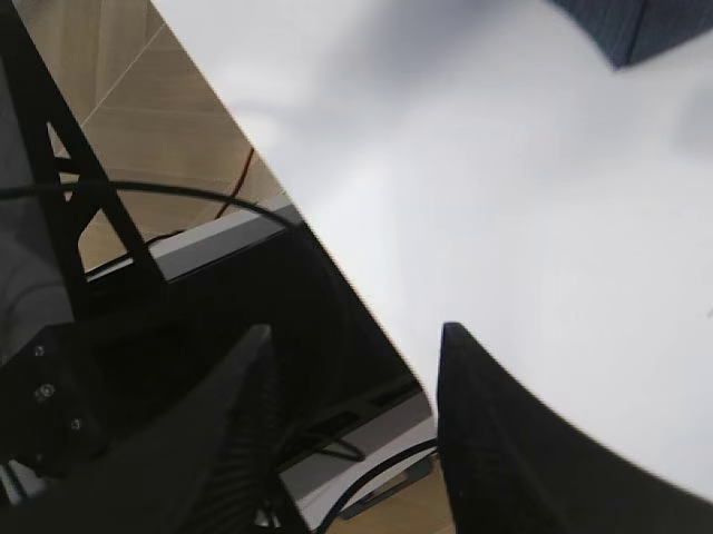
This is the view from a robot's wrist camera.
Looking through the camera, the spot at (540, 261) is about 28 centimeters away.
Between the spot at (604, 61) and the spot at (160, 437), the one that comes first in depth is the spot at (160, 437).
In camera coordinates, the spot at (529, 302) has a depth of 28 centimeters.
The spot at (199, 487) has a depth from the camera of 6 centimeters.
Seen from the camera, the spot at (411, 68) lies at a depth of 31 centimeters.
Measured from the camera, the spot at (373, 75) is 32 centimeters away.
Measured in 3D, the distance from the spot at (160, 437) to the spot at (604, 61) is 27 centimeters.
